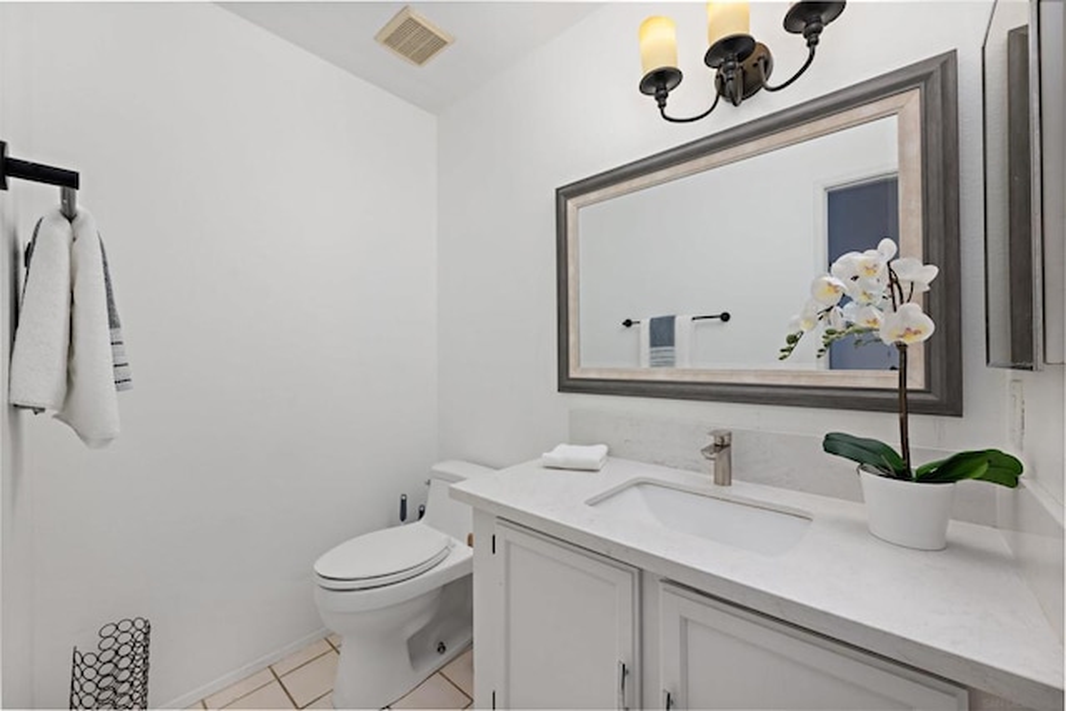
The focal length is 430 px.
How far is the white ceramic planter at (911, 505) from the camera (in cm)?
78.7
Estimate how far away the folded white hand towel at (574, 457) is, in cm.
135.2
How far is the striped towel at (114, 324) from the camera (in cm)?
105.9
